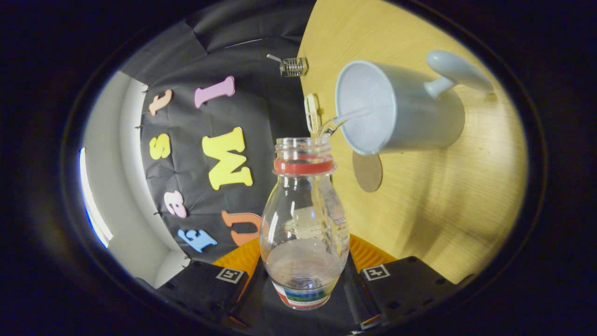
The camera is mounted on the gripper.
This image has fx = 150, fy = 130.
Query: How far away does the round coaster at (367,171) sit from the point where this was shot (millimetres)? Just the number.
Result: 255
Query: How much more distant from the viewpoint is the surface at (191,224) than the surface at (338,268) (millimetres)? Just the number.
Result: 777
Query: Which is farther from the spot the photo was taken from, the surface at (347,153) or the surface at (267,150)?
Result: surface at (267,150)
Query: how far the round coaster at (367,171) from the surface at (400,216)
Answer in millimetres. Just the number.
Result: 109
Query: Compare the depth of the surface at (214,131) and the surface at (316,248). Which is farther?
Result: surface at (214,131)
